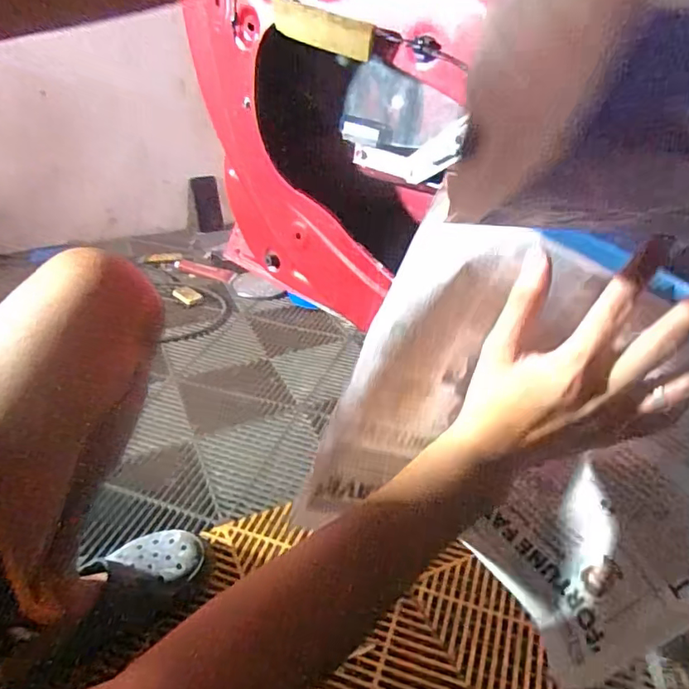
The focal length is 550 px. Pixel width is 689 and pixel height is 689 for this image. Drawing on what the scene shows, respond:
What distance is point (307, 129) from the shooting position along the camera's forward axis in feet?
2.145

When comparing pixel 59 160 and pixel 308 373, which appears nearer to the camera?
pixel 308 373

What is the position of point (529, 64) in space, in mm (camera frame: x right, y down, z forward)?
(43, -66, 129)

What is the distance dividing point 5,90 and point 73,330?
127.6 cm

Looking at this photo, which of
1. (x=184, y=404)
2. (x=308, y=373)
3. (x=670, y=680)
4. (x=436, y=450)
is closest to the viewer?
(x=436, y=450)

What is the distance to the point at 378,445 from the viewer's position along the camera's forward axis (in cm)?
39.3

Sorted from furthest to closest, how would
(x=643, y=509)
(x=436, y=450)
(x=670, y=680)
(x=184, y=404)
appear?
1. (x=184, y=404)
2. (x=670, y=680)
3. (x=643, y=509)
4. (x=436, y=450)

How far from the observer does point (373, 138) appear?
0.571m

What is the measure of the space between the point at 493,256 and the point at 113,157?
1502 millimetres

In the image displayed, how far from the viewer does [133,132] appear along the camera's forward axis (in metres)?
1.551

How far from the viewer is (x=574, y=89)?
0.439 feet

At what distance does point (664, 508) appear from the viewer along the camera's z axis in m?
0.389

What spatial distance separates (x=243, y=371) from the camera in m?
1.127

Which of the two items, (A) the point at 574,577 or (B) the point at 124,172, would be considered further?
(B) the point at 124,172

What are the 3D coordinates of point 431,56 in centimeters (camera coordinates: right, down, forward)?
(6.9, -22.7, 43.5)

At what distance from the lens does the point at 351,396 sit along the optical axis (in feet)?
1.242

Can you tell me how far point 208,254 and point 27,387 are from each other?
1115mm

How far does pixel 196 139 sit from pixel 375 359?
4.668 ft

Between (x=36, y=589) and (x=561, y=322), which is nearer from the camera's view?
(x=561, y=322)

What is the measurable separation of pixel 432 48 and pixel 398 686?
2.185ft

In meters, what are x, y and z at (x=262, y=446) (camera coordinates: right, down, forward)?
(-0.143, 0.178, 0.957)

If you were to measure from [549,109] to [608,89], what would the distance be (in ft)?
0.047

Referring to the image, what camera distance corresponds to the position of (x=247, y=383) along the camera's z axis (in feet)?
3.578
